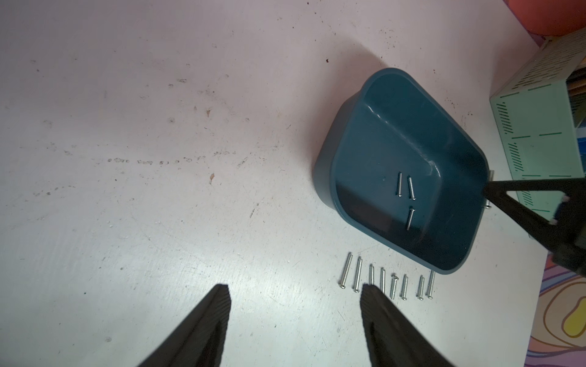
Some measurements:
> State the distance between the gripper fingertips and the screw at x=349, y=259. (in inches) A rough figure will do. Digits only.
8
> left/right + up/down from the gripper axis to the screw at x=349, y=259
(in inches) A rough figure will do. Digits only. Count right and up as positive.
(3, -5)
